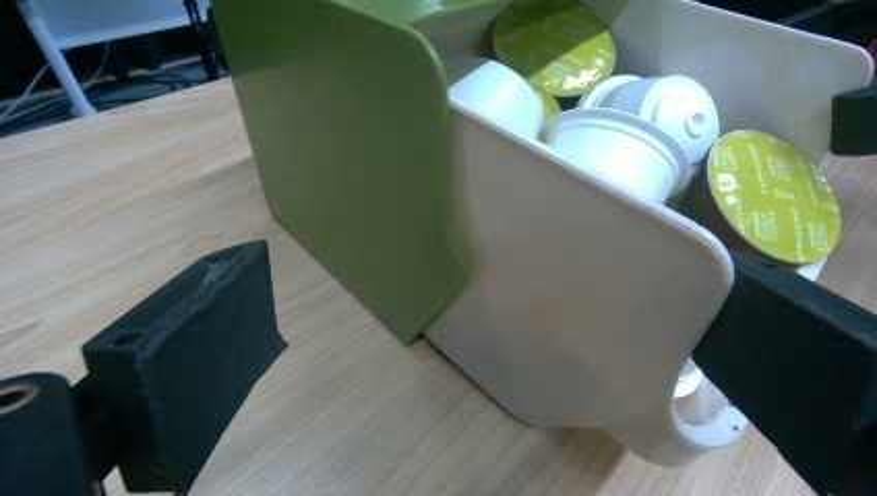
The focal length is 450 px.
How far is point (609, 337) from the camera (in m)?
0.09
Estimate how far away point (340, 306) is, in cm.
20.7
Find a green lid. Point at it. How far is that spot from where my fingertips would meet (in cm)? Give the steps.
Where the fingertips would meet: pixel (476, 278), depth ≈ 11.4 cm
Green lid: pixel (774, 199), depth ≈ 15.0 cm
Ahead = object depth − fingertip depth = 15.0 − 11.4 = 3.6 cm
Right of the fingertips ≈ 10.3 cm
Down from the fingertips ≈ -2.4 cm
Distance = √(ahead² + right² + down²) = √(3.6² + 10.3² + (-2.4)²) = 11.2 cm
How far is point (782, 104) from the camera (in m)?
0.17
